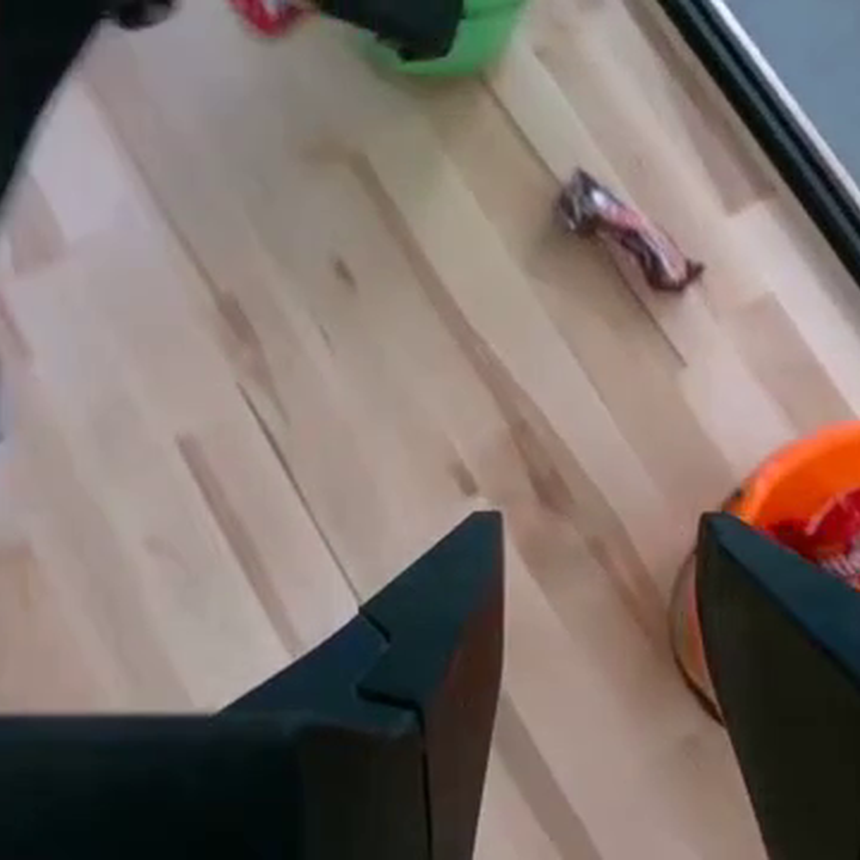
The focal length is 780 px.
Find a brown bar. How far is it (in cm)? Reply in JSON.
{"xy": [627, 232], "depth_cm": 45.7}
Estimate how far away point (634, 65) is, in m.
0.513
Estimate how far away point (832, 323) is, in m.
0.485
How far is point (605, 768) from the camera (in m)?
0.411
